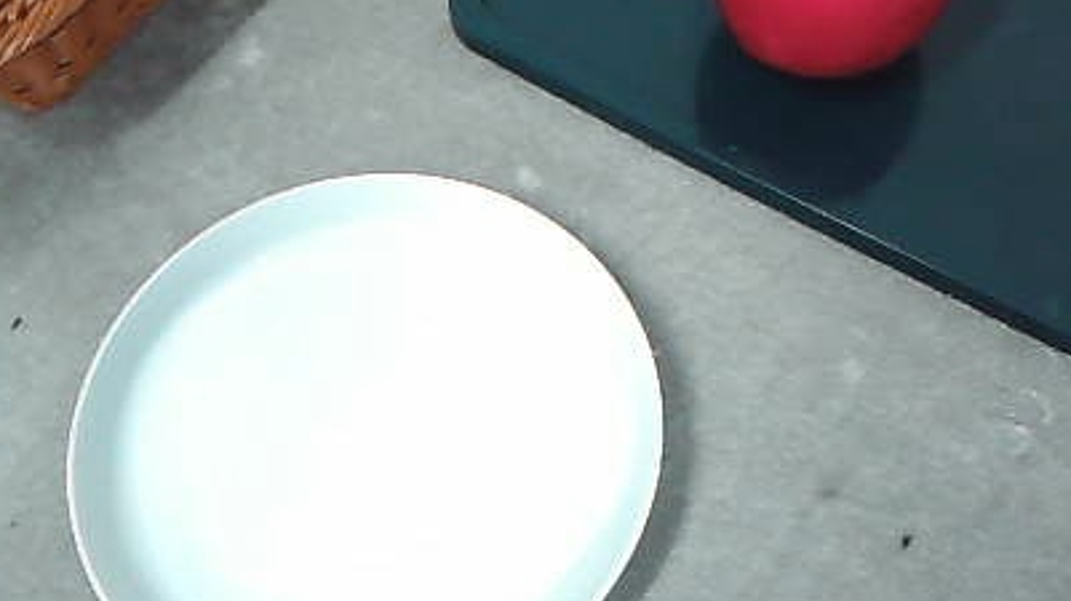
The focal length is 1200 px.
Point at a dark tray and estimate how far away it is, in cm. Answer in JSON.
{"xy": [1021, 161], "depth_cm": 38.6}
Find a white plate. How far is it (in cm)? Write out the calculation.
Position in the image: (367, 420)
Edge pixels: (75, 534), (654, 364)
Size in the image = sqrt((654 - 75)^2 + (534 - 364)^2) = 603 px
True size: about 18.6 cm
Distance from the camera = focal length * true size / size in the image = 1200 * 18.6 / 603 = 37.0 cm
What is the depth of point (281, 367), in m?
0.40
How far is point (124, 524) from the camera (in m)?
0.38
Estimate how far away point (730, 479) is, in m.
0.36
